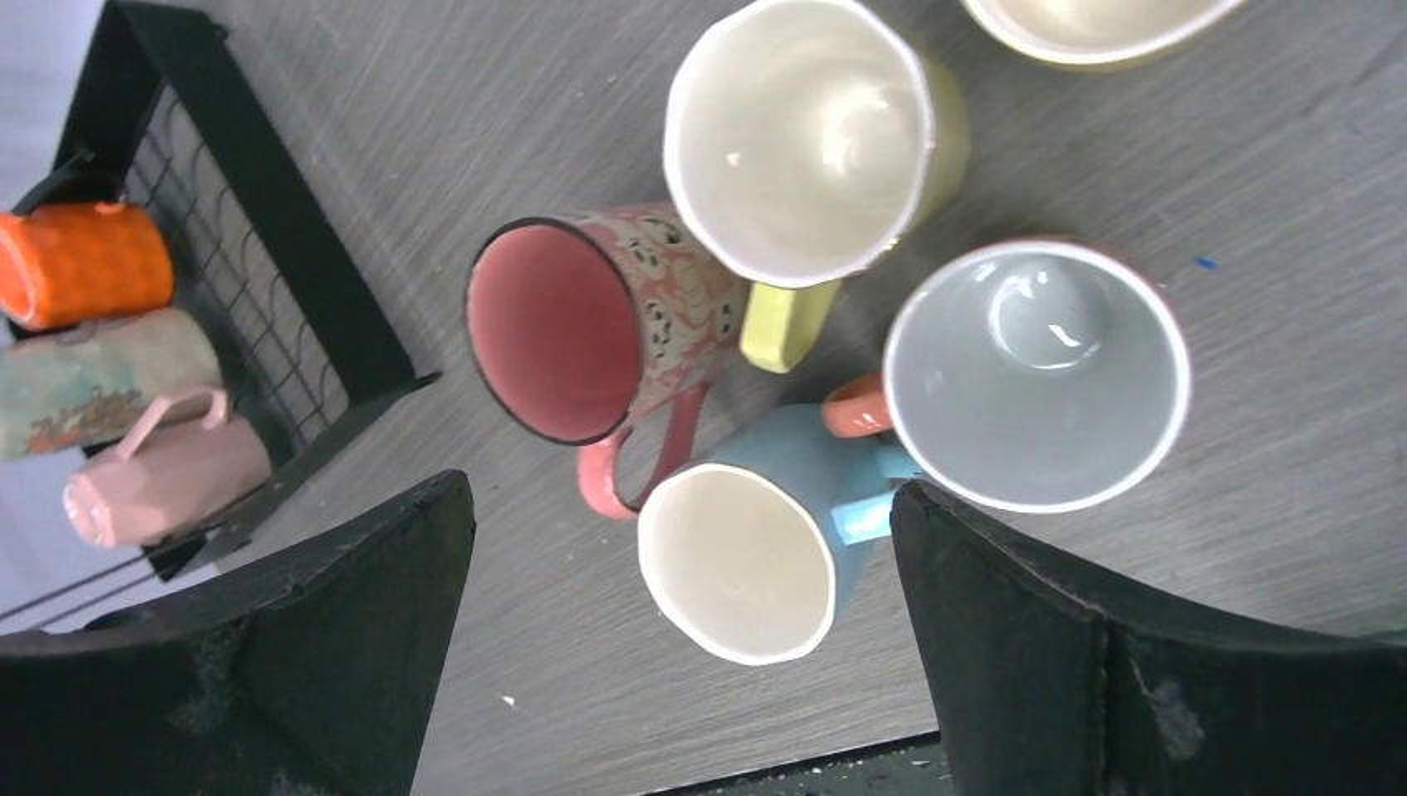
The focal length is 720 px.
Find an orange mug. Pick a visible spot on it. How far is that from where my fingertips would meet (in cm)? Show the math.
Where the fingertips would meet: pixel (680, 493), depth ≈ 14.9 cm
Orange mug: pixel (85, 257), depth ≈ 50.8 cm
Forward = object depth - fingertip depth = 50.8 - 14.9 = 35.9 cm
Right of the fingertips ≈ -43.4 cm
Down from the fingertips ≈ -12.5 cm
Distance = sqrt(forward^2 + right^2 + down^2) = sqrt(35.9^2 + (-43.4)^2 + (-12.5)^2) = 57.7 cm
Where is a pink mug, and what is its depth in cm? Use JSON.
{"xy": [608, 299], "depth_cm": 25.9}
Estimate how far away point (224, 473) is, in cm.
54.3
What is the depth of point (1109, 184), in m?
0.266
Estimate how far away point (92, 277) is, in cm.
51.3
